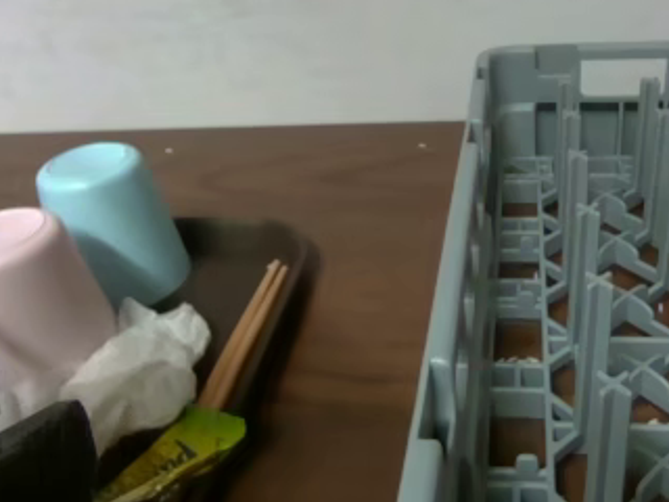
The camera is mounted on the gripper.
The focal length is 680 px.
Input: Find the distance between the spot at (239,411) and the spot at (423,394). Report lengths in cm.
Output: 16.1 cm
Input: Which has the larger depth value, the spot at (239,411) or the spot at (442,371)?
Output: The spot at (239,411)
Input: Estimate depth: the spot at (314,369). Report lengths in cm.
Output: 36.0 cm
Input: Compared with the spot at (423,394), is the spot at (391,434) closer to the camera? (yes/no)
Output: No
